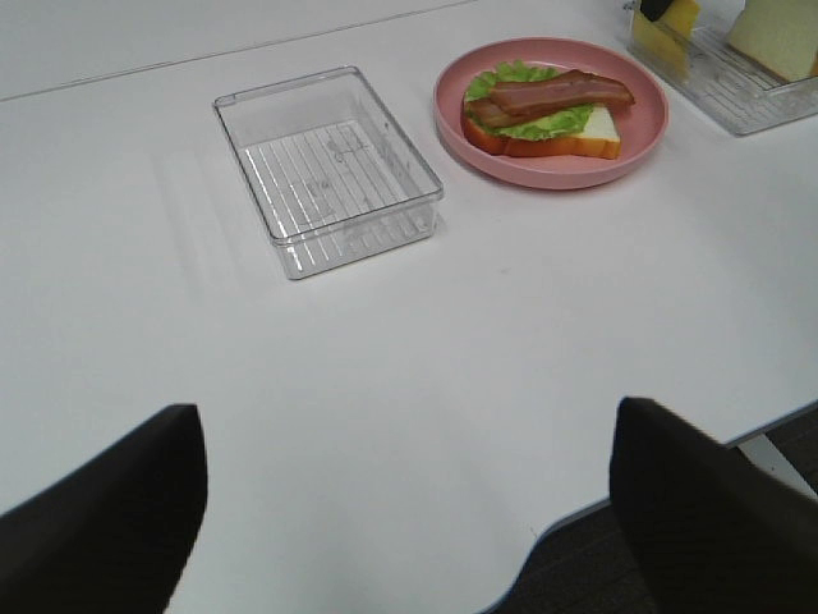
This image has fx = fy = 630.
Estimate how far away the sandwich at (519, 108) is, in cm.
55.4
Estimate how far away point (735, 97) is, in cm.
57.2
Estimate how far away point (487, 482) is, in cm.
36.9
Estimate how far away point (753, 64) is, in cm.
65.7
